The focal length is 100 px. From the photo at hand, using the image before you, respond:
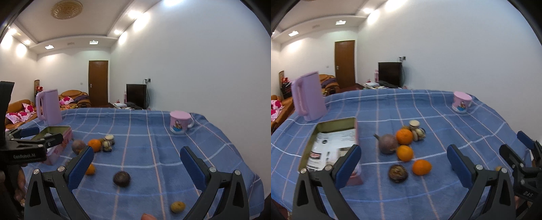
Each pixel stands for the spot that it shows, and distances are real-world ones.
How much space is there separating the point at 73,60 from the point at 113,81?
2087 mm

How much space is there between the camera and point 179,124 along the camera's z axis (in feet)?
1.423

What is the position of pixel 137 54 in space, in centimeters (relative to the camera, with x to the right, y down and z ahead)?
(2.5, -139.5, 203.2)

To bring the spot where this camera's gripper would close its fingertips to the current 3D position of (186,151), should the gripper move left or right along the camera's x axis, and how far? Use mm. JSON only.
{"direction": "right", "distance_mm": 52}

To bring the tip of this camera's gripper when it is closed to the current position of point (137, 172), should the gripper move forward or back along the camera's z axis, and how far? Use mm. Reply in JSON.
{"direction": "forward", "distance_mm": 108}

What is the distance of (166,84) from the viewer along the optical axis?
4.735 feet

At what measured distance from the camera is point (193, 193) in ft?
0.517

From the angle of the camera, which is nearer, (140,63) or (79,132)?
(79,132)

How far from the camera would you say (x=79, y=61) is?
3.488 metres

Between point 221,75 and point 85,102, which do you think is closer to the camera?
point 221,75

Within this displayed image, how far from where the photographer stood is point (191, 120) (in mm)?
468

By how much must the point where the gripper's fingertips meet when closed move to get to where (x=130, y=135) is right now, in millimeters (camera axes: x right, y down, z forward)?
(-29, 44, 299)

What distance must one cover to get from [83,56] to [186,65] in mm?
4284

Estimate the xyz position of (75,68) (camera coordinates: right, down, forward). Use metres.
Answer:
(-2.590, -2.025, 3.480)

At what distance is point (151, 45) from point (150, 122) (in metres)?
1.686

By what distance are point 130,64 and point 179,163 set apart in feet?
8.507

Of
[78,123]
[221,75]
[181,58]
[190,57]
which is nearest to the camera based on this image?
[78,123]

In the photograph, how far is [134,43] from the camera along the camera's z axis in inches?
81.69

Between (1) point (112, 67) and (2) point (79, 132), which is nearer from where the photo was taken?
(2) point (79, 132)

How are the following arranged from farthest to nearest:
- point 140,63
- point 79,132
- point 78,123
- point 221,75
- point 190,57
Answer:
point 140,63 > point 190,57 > point 221,75 > point 78,123 > point 79,132

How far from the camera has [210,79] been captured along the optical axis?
0.815 meters

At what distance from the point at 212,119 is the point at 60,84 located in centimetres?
481.6

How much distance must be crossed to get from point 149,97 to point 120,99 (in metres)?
1.653

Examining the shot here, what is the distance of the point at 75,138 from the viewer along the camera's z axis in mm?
377

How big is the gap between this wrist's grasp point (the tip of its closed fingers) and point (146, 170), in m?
0.154

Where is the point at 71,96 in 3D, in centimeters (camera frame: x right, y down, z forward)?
(-250.2, -76.3, 335.2)

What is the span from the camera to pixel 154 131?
0.467 meters
